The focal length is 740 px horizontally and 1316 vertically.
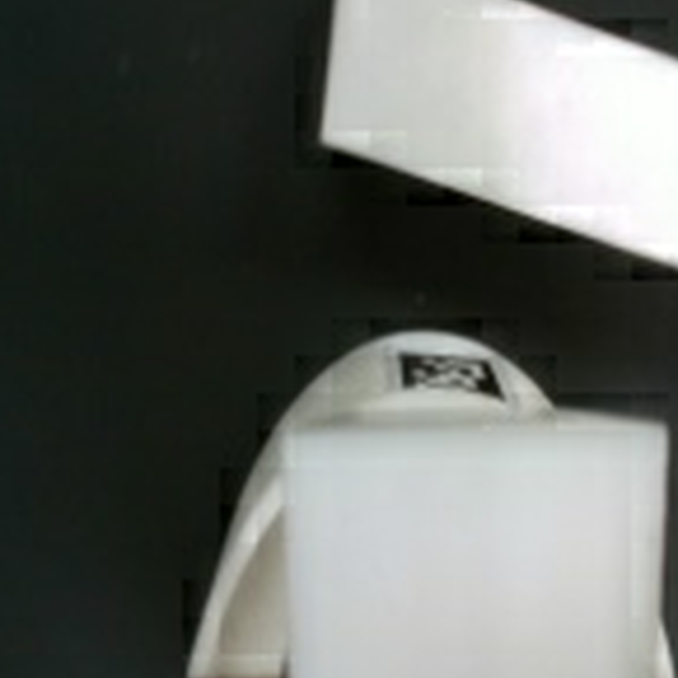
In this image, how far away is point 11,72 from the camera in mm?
162

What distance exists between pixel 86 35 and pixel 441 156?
3.08 inches

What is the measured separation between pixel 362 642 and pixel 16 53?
0.120 meters

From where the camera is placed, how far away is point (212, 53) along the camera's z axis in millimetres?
160

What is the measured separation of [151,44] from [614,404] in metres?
0.112

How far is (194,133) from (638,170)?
0.091m

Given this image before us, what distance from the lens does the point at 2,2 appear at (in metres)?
0.160

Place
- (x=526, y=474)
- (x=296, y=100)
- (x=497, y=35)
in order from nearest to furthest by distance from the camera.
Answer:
(x=526, y=474) → (x=497, y=35) → (x=296, y=100)

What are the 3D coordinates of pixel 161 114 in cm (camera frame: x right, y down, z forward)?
(-3.7, -2.7, 16.2)

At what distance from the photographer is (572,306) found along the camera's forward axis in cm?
16.5

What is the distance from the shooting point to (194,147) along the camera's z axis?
16.3 cm

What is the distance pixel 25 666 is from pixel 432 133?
117 millimetres

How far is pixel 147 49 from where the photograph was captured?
16.0 cm

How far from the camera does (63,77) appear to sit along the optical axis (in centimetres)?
16.1

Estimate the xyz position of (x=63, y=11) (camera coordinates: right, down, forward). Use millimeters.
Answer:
(-57, -38, 160)

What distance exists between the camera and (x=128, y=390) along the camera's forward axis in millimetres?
169

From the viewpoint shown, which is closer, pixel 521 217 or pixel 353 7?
pixel 353 7

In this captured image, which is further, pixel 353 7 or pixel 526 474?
pixel 353 7

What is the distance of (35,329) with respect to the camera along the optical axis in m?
0.168

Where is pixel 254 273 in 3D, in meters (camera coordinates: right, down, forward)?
(-0.018, -0.008, 0.166)

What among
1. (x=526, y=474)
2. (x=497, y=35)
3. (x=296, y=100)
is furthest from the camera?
(x=296, y=100)

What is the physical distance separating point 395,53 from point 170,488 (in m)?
0.079
